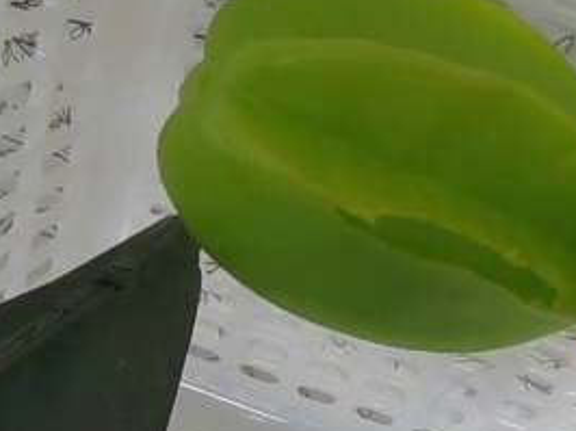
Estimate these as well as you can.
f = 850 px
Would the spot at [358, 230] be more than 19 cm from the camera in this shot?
Nope.
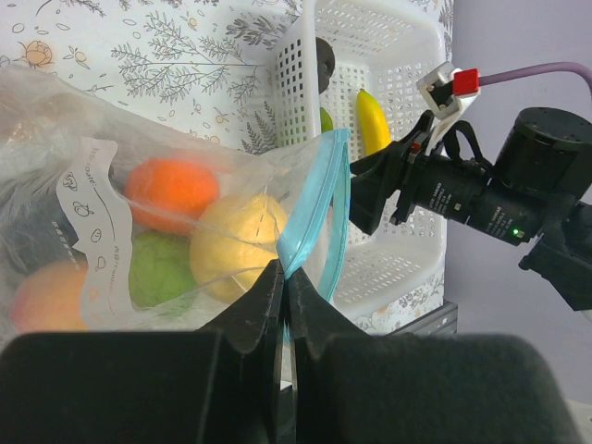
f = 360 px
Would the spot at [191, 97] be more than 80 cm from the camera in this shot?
Nope.
